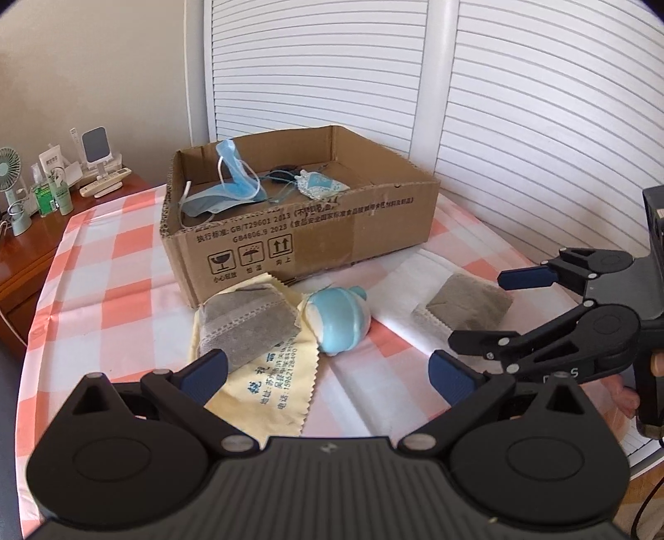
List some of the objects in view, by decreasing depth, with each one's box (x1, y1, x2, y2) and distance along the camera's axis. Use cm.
1. white remote control: [79, 167, 132, 197], 53.9 cm
2. blue face mask: [181, 139, 267, 217], 32.8 cm
3. cardboard box: [160, 126, 439, 307], 26.9 cm
4. gray fabric pouch: [426, 273, 513, 331], 24.7 cm
5. gray fabric pouch: [198, 284, 299, 373], 21.6 cm
6. light blue round toy: [305, 286, 371, 356], 20.2 cm
7. yellow paper packet: [189, 273, 318, 447], 19.9 cm

